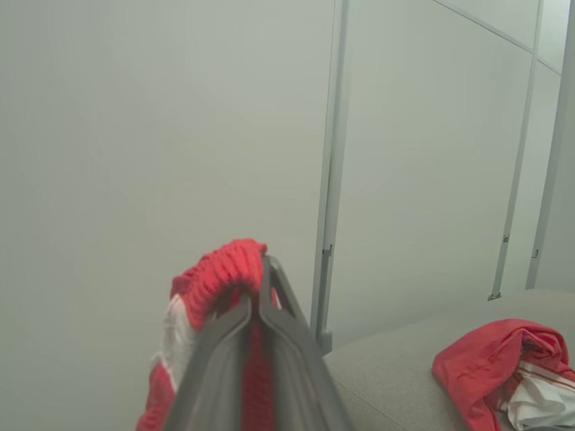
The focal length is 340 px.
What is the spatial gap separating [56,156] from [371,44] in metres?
0.756

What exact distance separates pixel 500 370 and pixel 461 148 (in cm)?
93.0

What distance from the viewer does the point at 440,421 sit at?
463 mm

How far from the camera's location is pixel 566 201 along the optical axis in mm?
1328

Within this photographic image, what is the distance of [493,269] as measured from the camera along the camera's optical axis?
5.035ft

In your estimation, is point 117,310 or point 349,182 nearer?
point 117,310

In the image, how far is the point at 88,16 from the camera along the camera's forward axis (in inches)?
21.20

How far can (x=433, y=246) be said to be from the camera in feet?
4.027

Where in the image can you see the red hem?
[222, 272]

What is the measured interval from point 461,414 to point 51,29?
0.830 metres

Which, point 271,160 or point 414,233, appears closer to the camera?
point 271,160

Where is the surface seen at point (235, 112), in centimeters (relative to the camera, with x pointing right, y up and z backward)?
(-11.0, 21.9, -72.1)

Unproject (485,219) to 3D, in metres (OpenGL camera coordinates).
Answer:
(0.805, -0.017, -1.415)

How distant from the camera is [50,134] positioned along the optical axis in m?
0.534

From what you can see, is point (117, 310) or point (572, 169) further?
point (572, 169)

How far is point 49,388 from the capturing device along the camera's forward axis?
0.567 m

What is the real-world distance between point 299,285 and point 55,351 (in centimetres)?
58.0

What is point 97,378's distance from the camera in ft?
2.032
